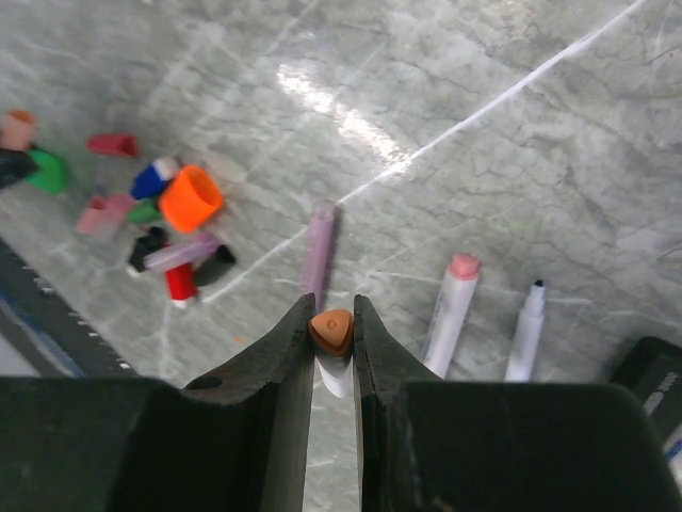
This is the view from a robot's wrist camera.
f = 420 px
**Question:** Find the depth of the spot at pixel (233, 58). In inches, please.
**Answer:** ~7.7 inches.

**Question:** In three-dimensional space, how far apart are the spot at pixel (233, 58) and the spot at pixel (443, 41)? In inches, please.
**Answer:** ~3.9 inches.

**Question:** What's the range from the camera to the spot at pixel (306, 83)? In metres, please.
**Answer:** ~0.183 metres.

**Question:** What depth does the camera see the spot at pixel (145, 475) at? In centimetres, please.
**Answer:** ~3.4 centimetres.

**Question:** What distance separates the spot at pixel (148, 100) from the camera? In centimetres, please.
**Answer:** ~22.8 centimetres.

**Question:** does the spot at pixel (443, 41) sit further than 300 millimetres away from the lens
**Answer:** Nope.

